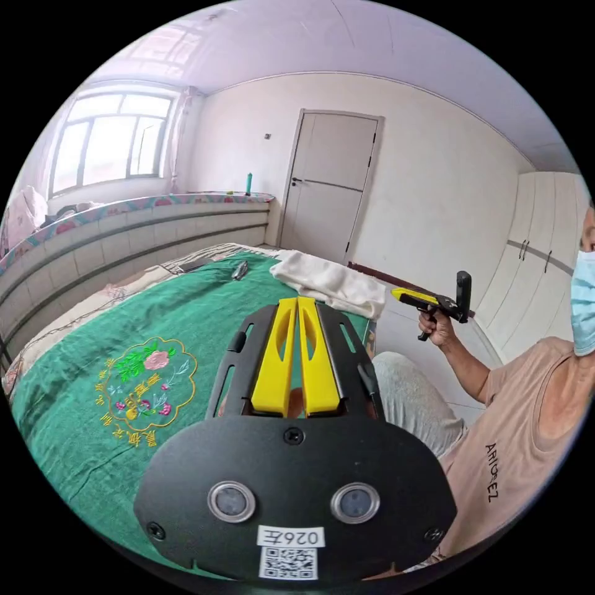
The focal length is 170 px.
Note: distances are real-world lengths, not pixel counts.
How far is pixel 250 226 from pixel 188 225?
3.244ft

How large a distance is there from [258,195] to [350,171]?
4.158 feet

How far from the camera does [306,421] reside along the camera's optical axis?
5.1 cm

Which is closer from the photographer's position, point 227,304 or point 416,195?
point 227,304

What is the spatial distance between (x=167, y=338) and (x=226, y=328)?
0.165m

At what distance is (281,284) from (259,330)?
2.106ft

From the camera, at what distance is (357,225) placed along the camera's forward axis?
2054 millimetres

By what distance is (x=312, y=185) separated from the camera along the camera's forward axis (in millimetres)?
2018

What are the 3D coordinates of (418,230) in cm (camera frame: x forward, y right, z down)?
(175.3, 146.0, -90.6)

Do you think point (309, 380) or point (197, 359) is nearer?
point (309, 380)

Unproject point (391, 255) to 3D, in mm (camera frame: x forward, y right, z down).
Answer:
(2042, 1182, -633)

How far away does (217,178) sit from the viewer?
240.2cm

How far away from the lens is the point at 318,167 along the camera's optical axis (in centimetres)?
186.7

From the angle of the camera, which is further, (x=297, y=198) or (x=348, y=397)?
(x=297, y=198)

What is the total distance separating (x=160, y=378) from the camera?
0.893 feet

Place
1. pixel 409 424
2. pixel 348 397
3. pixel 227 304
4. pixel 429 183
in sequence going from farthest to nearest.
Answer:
pixel 429 183, pixel 227 304, pixel 409 424, pixel 348 397

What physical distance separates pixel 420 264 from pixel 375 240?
2.234ft

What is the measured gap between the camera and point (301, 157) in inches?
73.72

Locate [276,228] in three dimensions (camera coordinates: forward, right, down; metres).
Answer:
(2.474, -0.361, -1.134)

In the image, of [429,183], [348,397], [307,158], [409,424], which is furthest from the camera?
[307,158]

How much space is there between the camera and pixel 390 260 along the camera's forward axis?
81.71 inches

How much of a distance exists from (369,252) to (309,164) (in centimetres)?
144.0

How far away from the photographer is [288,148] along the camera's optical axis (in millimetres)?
1863
